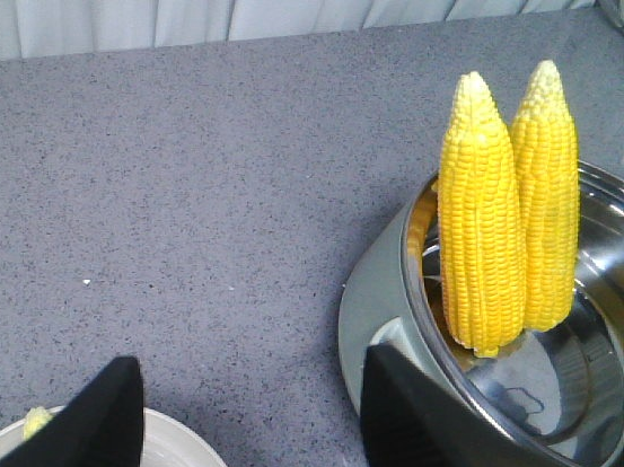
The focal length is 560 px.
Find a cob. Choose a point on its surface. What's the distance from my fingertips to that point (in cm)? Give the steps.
Where the fingertips would meet: at (253, 384), depth: about 12.0 cm
Cob: at (542, 129), depth: about 35.3 cm
Ahead = object depth - fingertip depth = 35.3 - 12.0 = 23.3 cm
Right of the fingertips: about 18.1 cm
Down from the fingertips: about -10.3 cm
Straight-line distance = sqrt(ahead^2 + right^2 + down^2) = sqrt(23.3^2 + 18.1^2 + (-10.3)^2) = 31.3 cm
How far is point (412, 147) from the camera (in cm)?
58.4
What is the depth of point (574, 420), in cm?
39.3
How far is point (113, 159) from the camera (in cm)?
50.0
